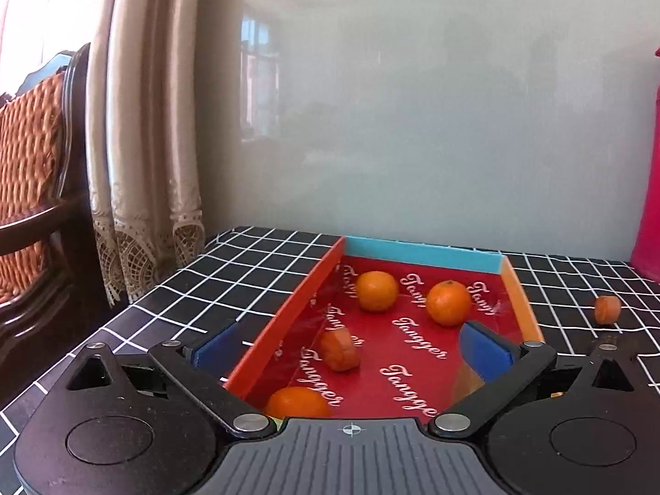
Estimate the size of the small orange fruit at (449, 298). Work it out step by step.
Real size ~ 4.0 cm
Edge pixels: (449, 280), (449, 325)
Size in the image = 325 - 280 = 45 px
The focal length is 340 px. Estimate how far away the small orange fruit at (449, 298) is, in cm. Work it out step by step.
Depth = focal length * real size / size in the image = 340 * 4.0 / 45 = 30.2 cm
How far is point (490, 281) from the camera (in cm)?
32.7
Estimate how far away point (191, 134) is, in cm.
51.7
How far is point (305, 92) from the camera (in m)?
0.518
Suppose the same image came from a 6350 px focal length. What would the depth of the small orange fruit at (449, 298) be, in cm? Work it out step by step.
Depth = focal length * real size / size in the image = 6350 * 4.0 / 45 = 564.4 cm
